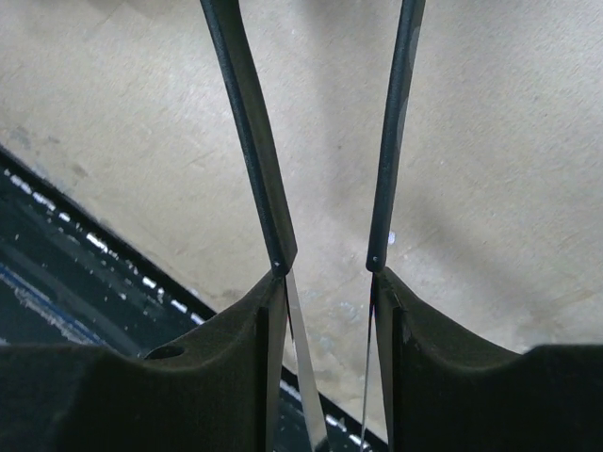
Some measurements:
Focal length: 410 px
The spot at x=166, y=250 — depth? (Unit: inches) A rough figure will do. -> The camera is 9 inches from the spot at x=166, y=250.
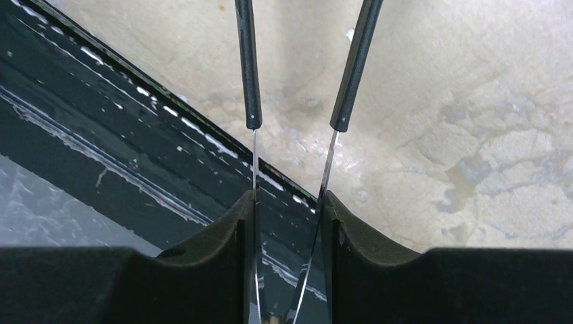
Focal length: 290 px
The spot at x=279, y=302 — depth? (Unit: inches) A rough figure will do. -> The camera is 10 inches from the spot at x=279, y=302.
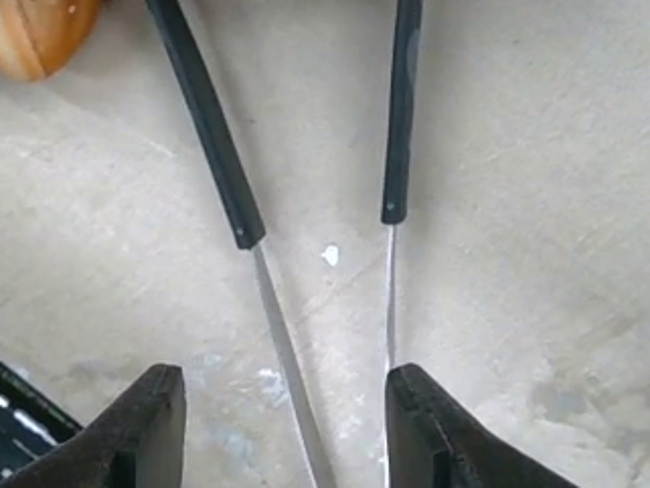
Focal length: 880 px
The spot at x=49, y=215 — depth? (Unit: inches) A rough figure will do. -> The camera is 11 inches from the spot at x=49, y=215.
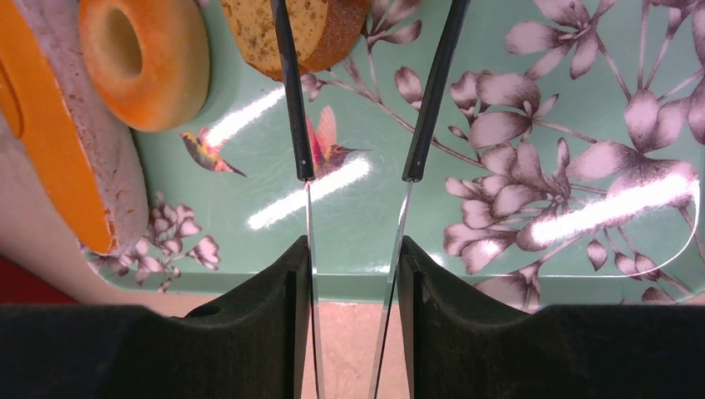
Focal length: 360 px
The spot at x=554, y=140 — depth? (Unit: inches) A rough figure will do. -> The camera is 7 inches from the spot at x=554, y=140.
